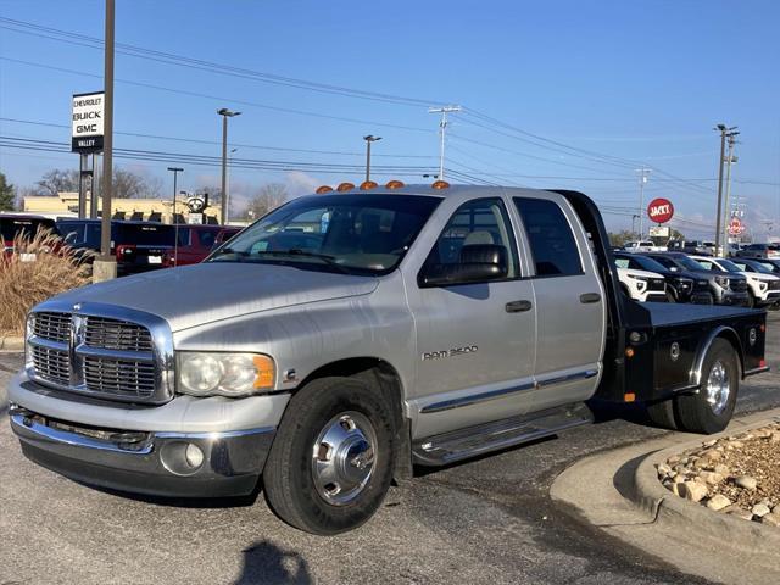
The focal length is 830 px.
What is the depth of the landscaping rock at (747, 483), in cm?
540.8
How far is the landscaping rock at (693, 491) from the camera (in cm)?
522.9
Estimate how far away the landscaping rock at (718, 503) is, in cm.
503.9
